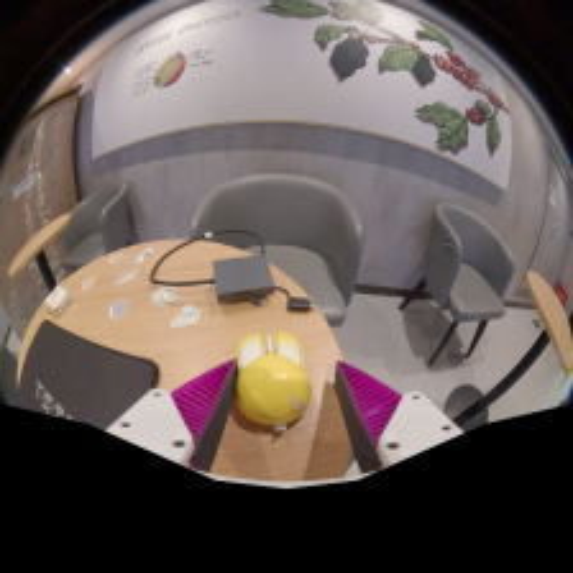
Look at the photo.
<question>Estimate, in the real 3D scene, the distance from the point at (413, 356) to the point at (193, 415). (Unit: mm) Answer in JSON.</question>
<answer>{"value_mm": 1316}</answer>
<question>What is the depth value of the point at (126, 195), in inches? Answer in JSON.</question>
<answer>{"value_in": 42.8}</answer>
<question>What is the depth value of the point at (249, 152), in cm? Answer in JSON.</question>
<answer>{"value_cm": 101.9}</answer>
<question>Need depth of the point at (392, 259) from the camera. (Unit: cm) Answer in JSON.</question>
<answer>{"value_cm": 136.2}</answer>
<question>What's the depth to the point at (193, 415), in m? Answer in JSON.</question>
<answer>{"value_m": 0.088}</answer>
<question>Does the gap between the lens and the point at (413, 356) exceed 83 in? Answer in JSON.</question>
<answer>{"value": false}</answer>
